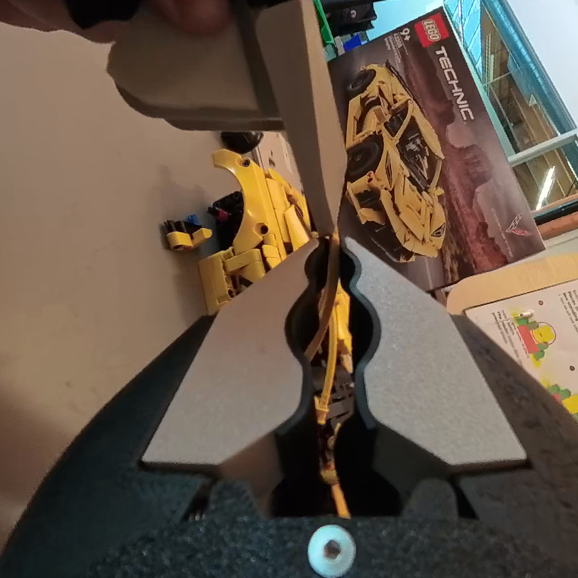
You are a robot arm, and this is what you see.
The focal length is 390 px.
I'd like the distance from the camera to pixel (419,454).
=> Roughly 6 cm.
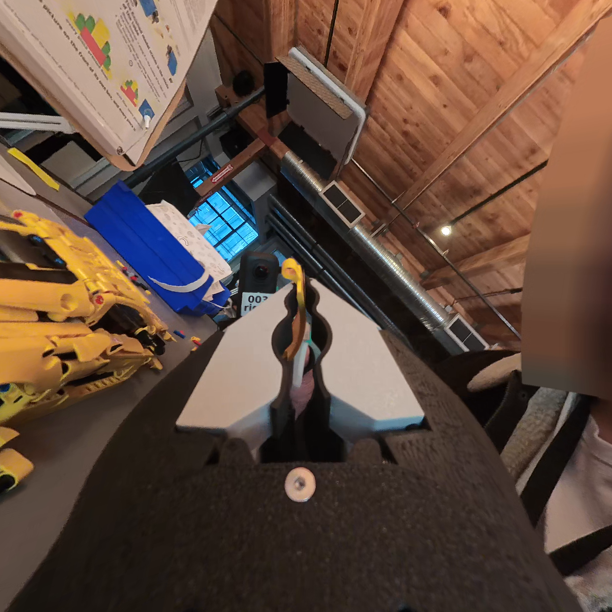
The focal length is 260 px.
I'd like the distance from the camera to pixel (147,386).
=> Roughly 24 cm.
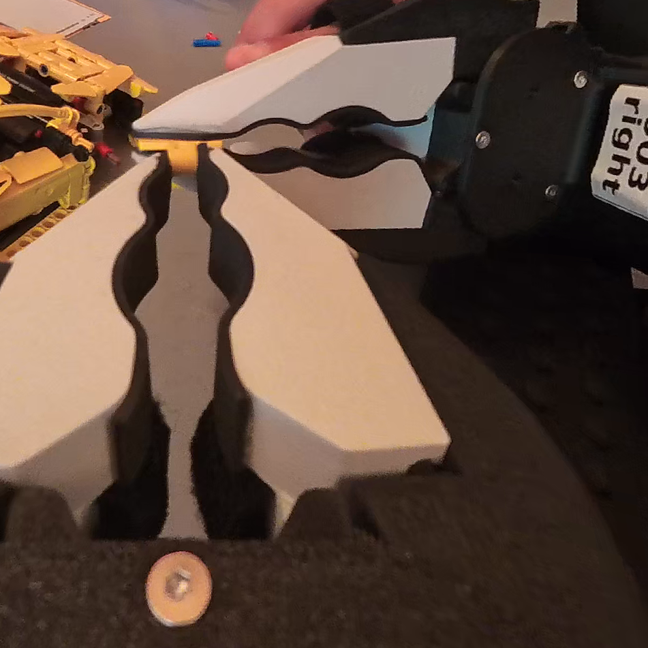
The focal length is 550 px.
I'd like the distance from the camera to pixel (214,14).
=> Roughly 44 cm.
